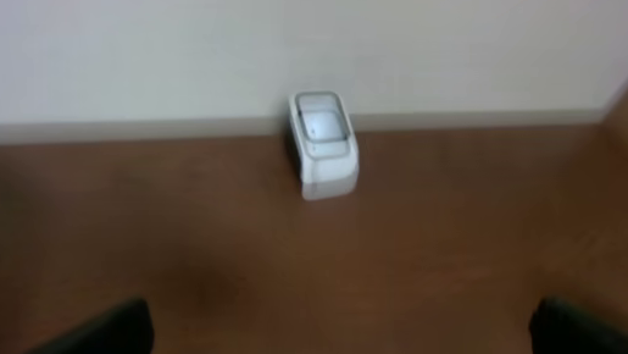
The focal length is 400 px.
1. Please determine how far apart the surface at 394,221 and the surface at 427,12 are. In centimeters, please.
It's about 32.1 cm.
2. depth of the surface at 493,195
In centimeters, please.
Maybe 68.1 cm.
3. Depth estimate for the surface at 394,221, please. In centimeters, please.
Its depth is about 59.5 cm.
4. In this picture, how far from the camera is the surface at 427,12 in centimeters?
That's 59.1 cm.
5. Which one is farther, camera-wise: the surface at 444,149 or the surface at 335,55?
That would be the surface at 444,149.
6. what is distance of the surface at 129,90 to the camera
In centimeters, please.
I'd estimate 55.7 cm.
